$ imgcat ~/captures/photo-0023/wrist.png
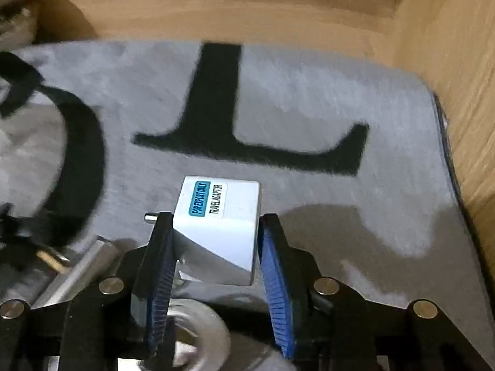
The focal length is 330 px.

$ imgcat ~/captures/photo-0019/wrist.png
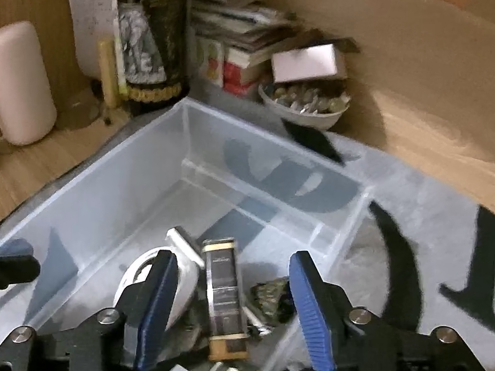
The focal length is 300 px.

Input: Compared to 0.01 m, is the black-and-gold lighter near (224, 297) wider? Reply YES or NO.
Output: YES.
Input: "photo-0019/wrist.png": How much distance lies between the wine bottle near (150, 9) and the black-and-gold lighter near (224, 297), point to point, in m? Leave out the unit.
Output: 0.250
